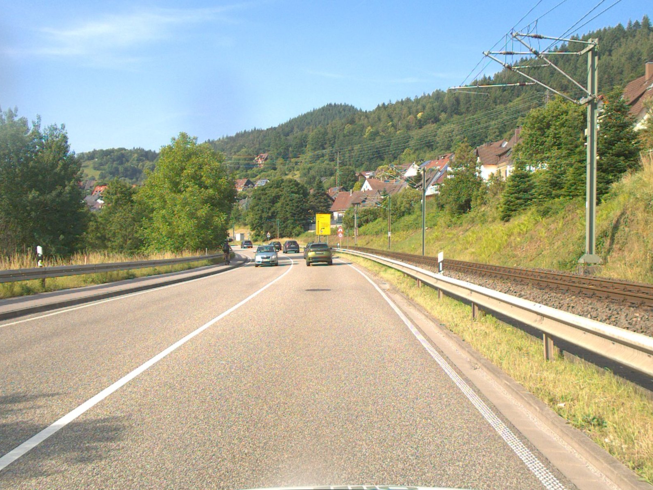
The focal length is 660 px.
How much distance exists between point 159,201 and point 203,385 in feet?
150

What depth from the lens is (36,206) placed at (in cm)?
5053

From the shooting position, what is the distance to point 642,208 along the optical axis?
21.4m

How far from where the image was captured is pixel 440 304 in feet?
46.1

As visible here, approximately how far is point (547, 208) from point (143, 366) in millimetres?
37778

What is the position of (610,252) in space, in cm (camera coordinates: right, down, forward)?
(975, 26, 2252)

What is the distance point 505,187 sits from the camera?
5201 cm

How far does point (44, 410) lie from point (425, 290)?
13263 millimetres

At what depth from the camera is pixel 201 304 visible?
52.9ft

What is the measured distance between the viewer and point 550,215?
137 feet

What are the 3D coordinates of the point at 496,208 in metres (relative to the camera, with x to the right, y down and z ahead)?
(14.44, -2.97, 55.83)

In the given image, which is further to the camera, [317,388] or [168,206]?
[168,206]

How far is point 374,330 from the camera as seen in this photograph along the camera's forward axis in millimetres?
11366

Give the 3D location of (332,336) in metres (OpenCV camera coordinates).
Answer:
(0.09, 1.40, 10.60)

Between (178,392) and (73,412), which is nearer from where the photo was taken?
(73,412)

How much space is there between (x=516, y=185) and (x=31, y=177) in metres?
39.2

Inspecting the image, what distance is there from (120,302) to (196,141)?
4846cm

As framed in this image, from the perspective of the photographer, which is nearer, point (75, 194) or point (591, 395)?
point (591, 395)

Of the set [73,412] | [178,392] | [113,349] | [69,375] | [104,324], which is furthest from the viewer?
[104,324]

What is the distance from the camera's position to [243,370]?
25.3 ft

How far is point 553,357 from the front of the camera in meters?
7.93

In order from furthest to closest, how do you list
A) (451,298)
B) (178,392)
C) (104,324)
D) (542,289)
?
(451,298)
(542,289)
(104,324)
(178,392)

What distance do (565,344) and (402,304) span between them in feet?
26.2
